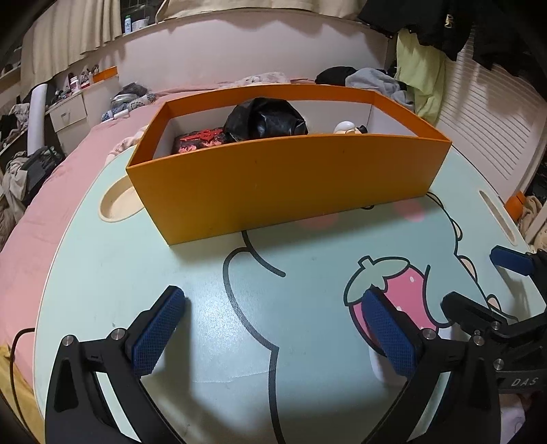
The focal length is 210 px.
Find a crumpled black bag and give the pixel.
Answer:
[265,120]

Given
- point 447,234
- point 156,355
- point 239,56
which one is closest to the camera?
point 156,355

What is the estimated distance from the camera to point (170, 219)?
0.124 m

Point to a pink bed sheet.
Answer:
(44, 212)

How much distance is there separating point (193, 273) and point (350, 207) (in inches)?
5.16

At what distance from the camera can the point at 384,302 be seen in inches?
3.54

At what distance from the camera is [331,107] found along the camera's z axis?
0.223 metres

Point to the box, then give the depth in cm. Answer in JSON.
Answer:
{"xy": [284, 184], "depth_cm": 12.4}

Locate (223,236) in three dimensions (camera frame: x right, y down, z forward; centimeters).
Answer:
(-3.6, 0.5, 15.0)

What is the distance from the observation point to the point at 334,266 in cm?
13.5

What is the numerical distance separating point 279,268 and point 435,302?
120 mm

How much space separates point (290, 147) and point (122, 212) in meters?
0.177

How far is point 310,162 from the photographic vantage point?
0.376 feet

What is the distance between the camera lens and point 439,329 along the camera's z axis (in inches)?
3.87

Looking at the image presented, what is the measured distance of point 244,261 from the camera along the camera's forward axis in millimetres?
138

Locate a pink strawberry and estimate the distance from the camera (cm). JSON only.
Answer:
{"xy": [407, 283], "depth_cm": 12.4}

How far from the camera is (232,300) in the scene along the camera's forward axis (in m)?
0.120

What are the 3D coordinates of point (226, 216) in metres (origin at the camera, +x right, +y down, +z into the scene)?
(-0.030, -0.008, 0.135)

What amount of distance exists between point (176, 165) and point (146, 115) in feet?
3.682

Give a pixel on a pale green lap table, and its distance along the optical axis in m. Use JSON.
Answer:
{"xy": [171, 273], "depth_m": 0.131}

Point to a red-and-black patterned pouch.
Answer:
[200, 140]

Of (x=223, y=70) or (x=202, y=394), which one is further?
(x=223, y=70)

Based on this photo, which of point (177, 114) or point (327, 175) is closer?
point (327, 175)
